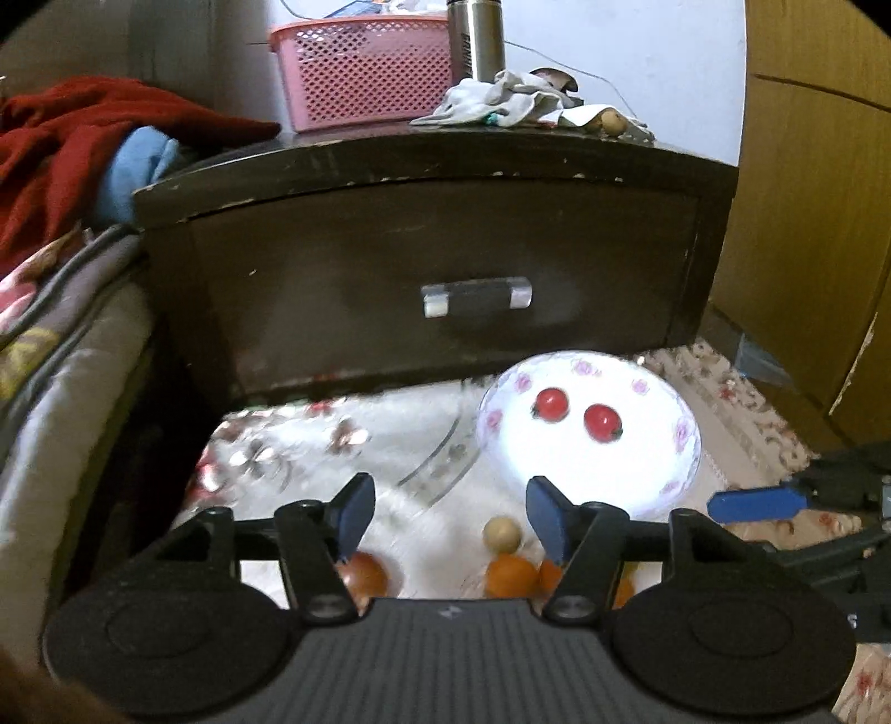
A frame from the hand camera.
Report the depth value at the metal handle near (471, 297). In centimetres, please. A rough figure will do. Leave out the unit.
33

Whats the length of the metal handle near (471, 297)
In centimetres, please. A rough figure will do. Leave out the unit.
9

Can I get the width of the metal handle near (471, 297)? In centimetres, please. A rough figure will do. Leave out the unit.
3

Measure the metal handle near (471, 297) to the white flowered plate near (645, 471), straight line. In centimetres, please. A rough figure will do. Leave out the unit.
20

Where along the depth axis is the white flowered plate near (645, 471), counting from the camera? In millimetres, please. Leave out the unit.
299

